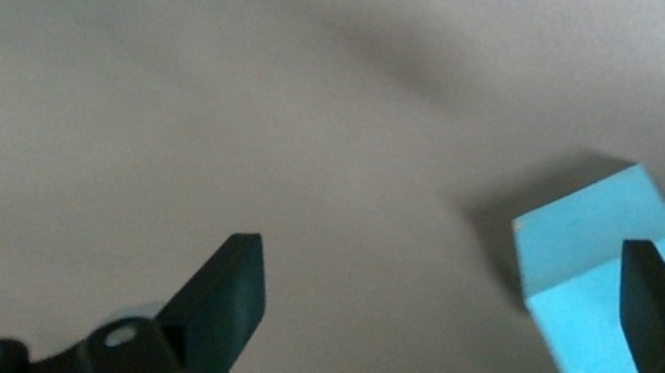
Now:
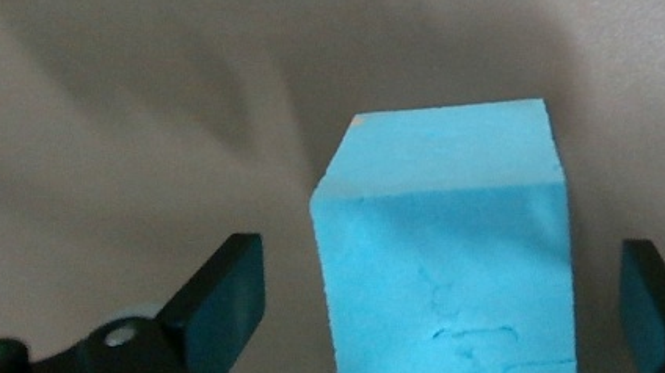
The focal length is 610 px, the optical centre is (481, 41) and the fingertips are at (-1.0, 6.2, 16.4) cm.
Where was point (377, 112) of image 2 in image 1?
[528, 212]
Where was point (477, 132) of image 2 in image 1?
[604, 211]
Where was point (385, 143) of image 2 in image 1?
[548, 237]
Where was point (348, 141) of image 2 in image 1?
[524, 244]
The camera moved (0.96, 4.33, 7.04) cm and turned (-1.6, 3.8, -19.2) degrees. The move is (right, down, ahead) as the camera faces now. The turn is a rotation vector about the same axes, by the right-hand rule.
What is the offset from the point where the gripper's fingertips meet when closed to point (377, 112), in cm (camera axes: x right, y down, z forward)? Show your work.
In image 1: (528, 212)
Lens distortion: small
Without the rotation = (528, 212) rotated by (1.6, -3.8, 19.2) degrees = (432, 193)
Shift in y = 193 - 112 = 81 px
Pixels from centre = 193 - 41 = 152 px
Depth = (focal length * move down - pixels from centre * move ahead) / shift = (610 * 4.33 - 152 * 7.04) / 81 = (2641.3 - 1070.08) / 81 = 1571.22 / 81 = 19.4 cm
Right of the camera = (x - centre x) * depth / focal length = (377 - 481) * 19.4 / 610 = -3.3 cm
Down from the camera = (y - centre y) * depth / focal length = (112 - 41) * 19.4 / 610 = 2.3 cm
From the fingertips = (right, down, depth) - fingertips = (-3.3, 2.3, 19.4) - (-1.0, 6.2, 16.4) = (-2.3, -3.9, 3.0) cm
Between the fingers? no
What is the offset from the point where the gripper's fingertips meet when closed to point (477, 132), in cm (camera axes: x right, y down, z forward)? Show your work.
In image 1: (604, 211)
Lens distortion: small
Without the rotation = (604, 211) rotated by (1.6, -3.8, 19.2) degrees = (504, 216)
Shift in y = 216 - 132 = 84 px
Pixels from centre = 216 - 41 = 175 px
Depth = (focal length * move down - pixels from centre * move ahead) / shift = (610 * 4.33 - 175 * 7.04) / 84 = (2641.3 - 1232) / 84 = 1409.3 / 84 = 16.8 cm
Right of the camera = (x - centre x) * depth / focal length = (477 - 481) * 16.8 / 610 = -0.1 cm
Down from the camera = (y - centre y) * depth / focal length = (132 - 41) * 16.8 / 610 = 2.5 cm
From the fingertips = (right, down, depth) - fingertips = (-0.1, 2.5, 16.8) - (-1.0, 6.2, 16.4) = (0.9, -3.7, 0.4) cm
Between the fingers? no
